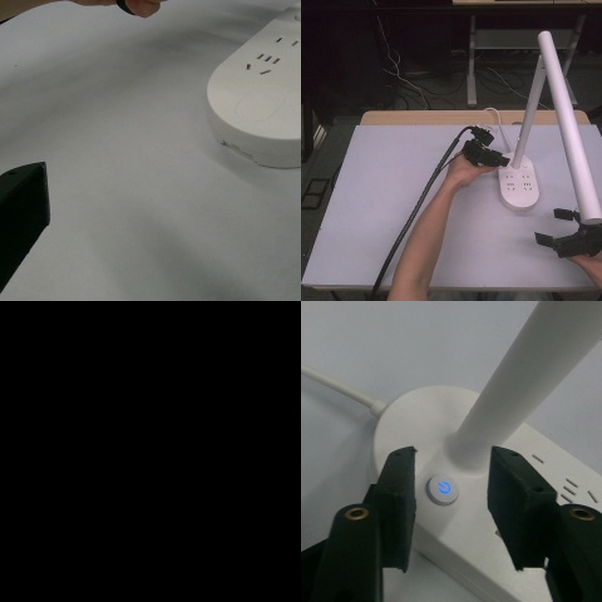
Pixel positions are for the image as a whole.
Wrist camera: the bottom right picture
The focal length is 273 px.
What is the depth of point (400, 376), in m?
0.209
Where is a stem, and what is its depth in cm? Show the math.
Pixel: (538, 370)
Edge pixels: (509, 348), (553, 389)
Size in pixels = sqrt((553 - 509)^2 + (389 - 348)^2) = 60 px
Actual size ≈ 2.1 cm
Distance from the camera = focal length * actual size / size in pixels = 273 * 2.1 / 60 = 9.6 cm
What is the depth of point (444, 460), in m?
0.144
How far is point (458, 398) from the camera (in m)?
0.172
